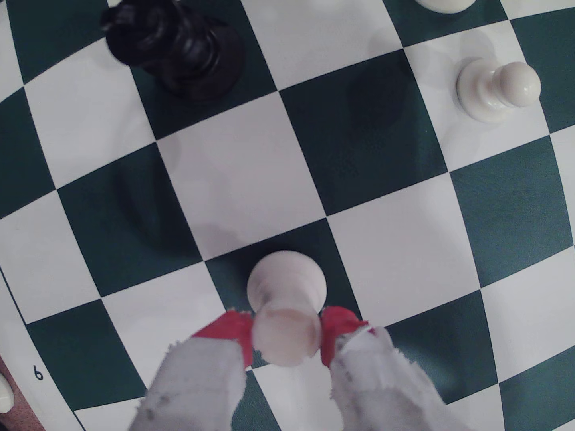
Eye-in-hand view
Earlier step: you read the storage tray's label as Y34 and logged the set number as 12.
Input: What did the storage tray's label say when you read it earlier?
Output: The storage tray's label said Y34.
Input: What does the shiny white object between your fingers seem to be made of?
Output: It seems to be made of smooth plastic.
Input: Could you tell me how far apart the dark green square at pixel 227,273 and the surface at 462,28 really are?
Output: 3.9 inches.
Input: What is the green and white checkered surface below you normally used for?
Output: It is normally used for playing board games such as chess.
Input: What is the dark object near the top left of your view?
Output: A black chess piece
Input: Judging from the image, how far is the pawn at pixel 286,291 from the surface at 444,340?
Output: 2.2 inches.
